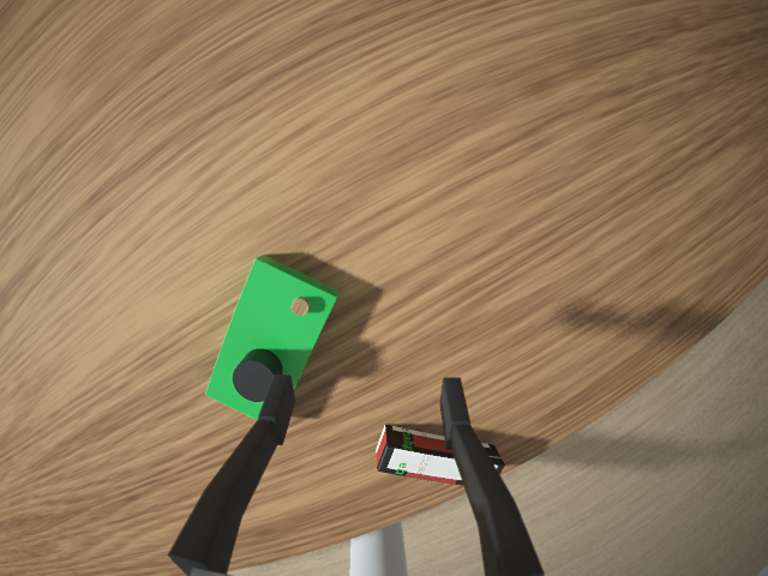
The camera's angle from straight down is 12°.
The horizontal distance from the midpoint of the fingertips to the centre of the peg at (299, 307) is 4 centimeters.
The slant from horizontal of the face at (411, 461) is 0°.
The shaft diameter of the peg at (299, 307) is 1 centimeter.
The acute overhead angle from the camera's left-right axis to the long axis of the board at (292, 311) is 64°.
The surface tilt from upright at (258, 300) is 90°.
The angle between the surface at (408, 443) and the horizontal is 89°.
